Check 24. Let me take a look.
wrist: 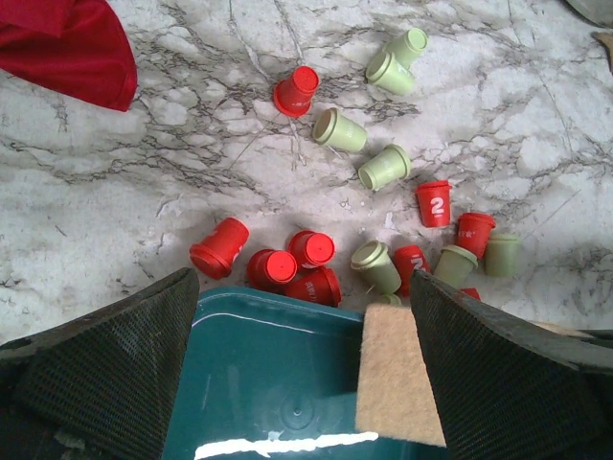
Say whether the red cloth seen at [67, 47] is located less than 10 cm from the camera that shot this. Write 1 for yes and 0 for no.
0
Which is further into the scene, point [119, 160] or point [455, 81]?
point [455, 81]
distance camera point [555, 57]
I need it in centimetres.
49.7 cm
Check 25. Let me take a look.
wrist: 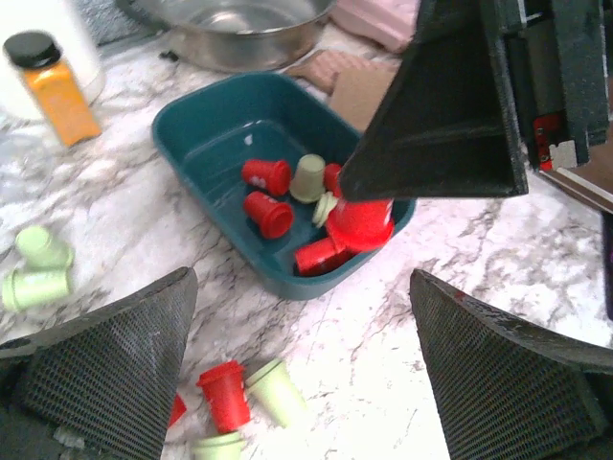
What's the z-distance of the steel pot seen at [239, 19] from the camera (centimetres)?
57.6 cm
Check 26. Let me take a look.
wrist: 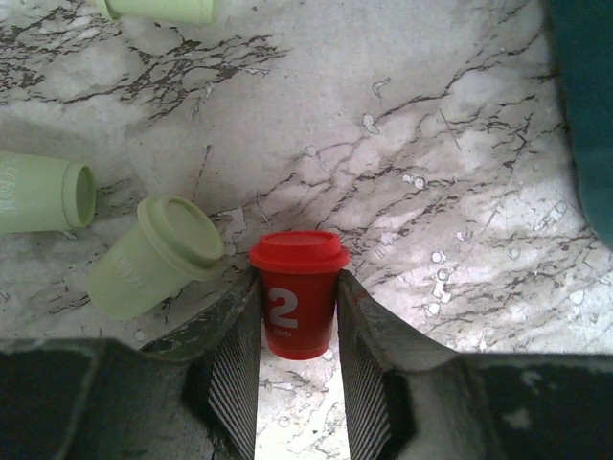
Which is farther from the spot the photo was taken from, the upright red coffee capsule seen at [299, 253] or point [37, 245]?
point [37, 245]
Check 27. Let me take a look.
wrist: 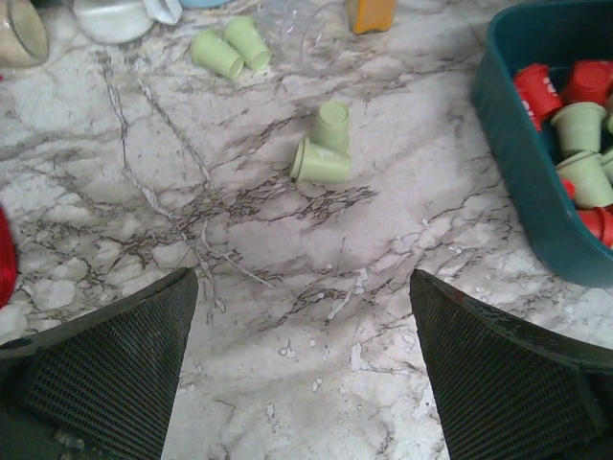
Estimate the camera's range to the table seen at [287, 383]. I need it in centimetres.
24.9 cm
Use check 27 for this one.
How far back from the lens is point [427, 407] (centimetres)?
24.3 cm
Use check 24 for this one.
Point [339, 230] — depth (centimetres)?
34.8 cm
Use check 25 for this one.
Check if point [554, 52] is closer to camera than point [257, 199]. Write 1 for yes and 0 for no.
1
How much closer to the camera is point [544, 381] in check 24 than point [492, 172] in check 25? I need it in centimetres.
7.5 cm
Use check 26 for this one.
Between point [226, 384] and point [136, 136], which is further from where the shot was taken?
point [136, 136]
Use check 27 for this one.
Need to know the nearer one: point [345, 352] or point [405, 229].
point [345, 352]
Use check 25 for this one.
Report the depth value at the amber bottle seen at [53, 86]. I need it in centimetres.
35.6 cm
